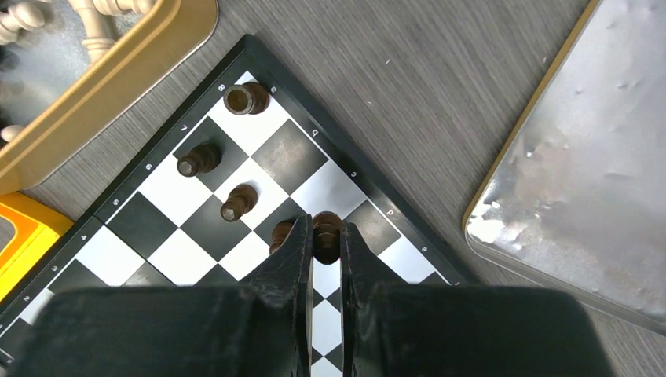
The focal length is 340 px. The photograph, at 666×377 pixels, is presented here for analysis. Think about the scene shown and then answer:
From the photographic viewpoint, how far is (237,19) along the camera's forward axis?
7.36 inches

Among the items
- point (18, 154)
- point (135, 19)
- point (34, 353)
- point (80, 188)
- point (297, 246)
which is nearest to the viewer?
point (34, 353)

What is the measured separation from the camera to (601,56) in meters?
0.188

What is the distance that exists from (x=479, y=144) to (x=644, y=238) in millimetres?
127

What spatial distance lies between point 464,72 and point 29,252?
28.8 cm

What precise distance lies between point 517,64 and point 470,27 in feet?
0.115

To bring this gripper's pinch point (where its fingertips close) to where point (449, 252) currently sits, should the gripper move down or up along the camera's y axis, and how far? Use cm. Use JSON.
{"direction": "down", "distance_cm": 2.2}

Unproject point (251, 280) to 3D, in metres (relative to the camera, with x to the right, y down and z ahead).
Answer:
(-0.020, 0.022, 0.083)

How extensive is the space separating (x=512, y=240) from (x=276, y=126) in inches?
6.54

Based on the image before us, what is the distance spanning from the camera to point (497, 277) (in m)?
0.229

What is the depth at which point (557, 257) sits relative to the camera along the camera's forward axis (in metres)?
0.223

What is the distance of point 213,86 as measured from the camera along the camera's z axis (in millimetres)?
182

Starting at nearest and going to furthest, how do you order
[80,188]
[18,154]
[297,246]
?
[297,246] → [18,154] → [80,188]

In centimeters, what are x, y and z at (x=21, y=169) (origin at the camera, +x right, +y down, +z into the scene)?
(-16.5, -1.1, 17.7)

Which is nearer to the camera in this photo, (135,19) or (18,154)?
(18,154)

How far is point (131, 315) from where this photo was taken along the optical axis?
3.2cm

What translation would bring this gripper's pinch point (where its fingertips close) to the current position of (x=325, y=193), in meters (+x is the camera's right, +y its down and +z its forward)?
(-0.002, -0.014, 0.048)

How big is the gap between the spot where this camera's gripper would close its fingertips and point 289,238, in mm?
34

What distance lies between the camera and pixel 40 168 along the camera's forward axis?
19.4cm

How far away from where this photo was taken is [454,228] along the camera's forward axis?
0.219 m

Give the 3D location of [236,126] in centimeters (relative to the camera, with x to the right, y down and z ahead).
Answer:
(-5.5, -3.5, 18.8)

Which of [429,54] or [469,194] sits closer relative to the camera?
[429,54]

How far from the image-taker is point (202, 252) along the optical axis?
209mm

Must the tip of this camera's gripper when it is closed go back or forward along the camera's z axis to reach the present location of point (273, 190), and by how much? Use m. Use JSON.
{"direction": "forward", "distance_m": 0.048}

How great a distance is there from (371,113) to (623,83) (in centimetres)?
14.4

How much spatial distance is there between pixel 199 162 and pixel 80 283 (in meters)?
0.128

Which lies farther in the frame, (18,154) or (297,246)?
(18,154)
